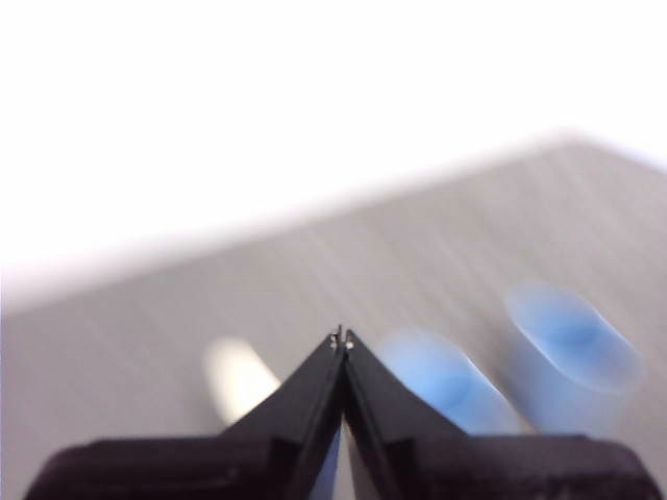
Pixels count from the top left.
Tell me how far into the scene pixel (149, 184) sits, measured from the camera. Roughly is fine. Estimated at 28in.
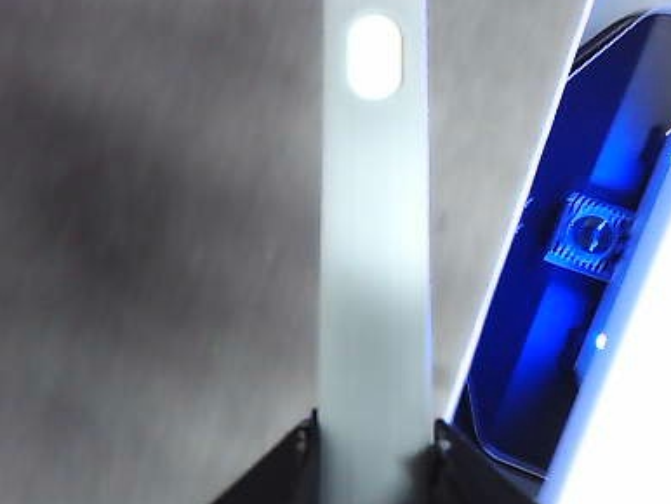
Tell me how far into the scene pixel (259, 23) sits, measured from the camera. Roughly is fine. Estimated at 10in.
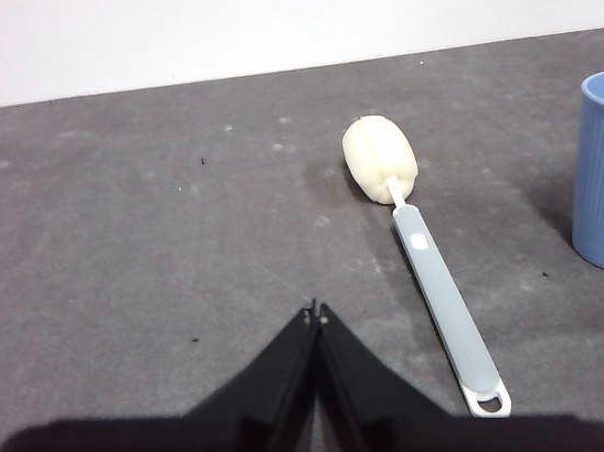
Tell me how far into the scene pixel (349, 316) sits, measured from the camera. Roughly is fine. Estimated at 12in.
